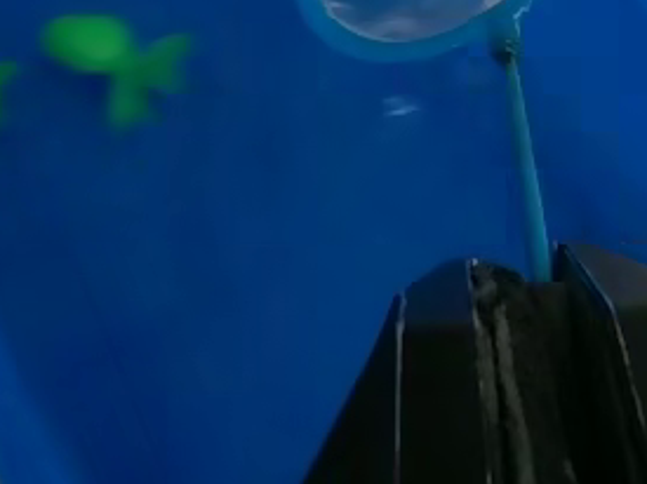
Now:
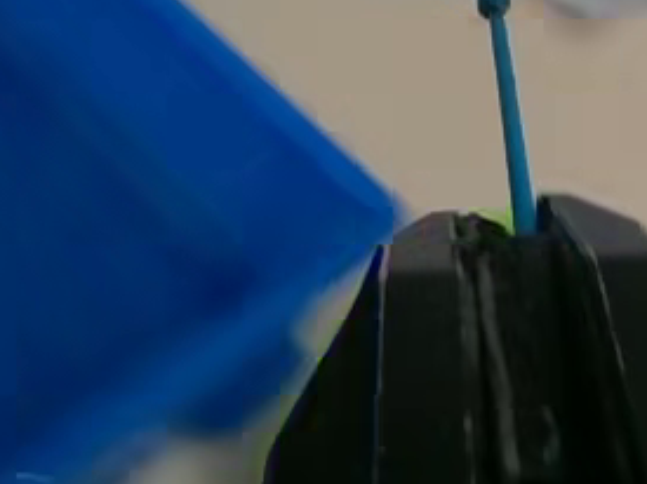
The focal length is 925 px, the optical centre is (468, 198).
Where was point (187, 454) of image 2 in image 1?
hidden
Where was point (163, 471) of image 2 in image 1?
hidden
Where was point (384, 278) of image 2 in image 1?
on the gripper
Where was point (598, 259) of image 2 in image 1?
on the gripper
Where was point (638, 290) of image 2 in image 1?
on the gripper
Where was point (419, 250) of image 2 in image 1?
on the gripper
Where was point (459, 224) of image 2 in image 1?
on the gripper
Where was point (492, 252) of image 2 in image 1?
on the gripper
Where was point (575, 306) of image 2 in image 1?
on the gripper
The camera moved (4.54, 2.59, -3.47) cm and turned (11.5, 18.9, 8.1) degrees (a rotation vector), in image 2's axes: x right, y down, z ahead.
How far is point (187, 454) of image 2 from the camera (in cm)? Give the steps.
Match in image 1: hidden, so can't triangulate
Estimated depth ≈ 24.2 cm
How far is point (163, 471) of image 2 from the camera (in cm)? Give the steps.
Match in image 1: hidden, so can't triangulate
Estimated depth ≈ 23.7 cm
